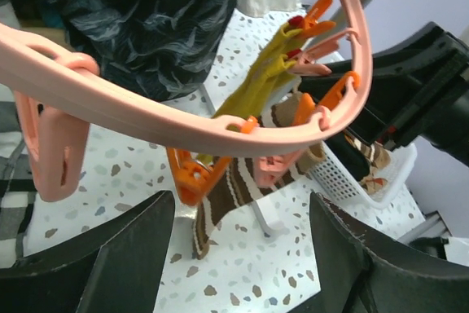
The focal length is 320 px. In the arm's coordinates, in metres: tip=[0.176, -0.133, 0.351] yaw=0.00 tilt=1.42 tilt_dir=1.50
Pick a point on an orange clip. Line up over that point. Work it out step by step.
Orange clip: pixel (313, 28)
Where the gripper would land: (124, 290)
Gap right in the picture: about 0.069 m
Gap up in the picture: about 0.173 m
Picture right, in the arm's axes = (cos(yaw), sin(yaw)) = (cos(0.00), sin(0.00)) = (1.000, 0.000)
Picture up, in the arm's axes = (-sin(yaw), cos(yaw)) = (0.000, 1.000)
Move = gap right * picture right + gap up * picture up = 0.069 * (1.000, 0.000) + 0.173 * (0.000, 1.000) = (0.069, 0.173) m
Target = tip + move = (0.176, -0.133) + (0.069, 0.173) = (0.245, 0.040) m
Length of the move = sqrt(0.069^2 + 0.173^2) = 0.186 m
Lined up to begin with (within 0.02 m)? 0.186 >= 0.02, so no
